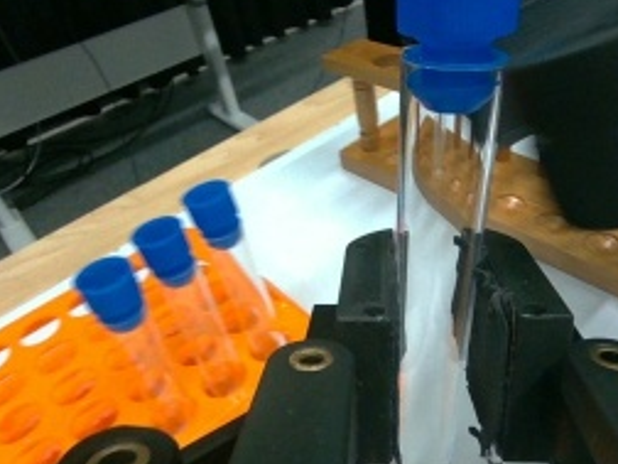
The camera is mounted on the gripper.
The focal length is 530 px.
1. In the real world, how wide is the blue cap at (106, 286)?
1.4 centimeters.
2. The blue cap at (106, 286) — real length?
2.1 centimeters.
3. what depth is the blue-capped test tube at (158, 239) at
16.5 centimeters.
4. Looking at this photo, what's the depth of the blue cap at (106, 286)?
15.1 centimeters.
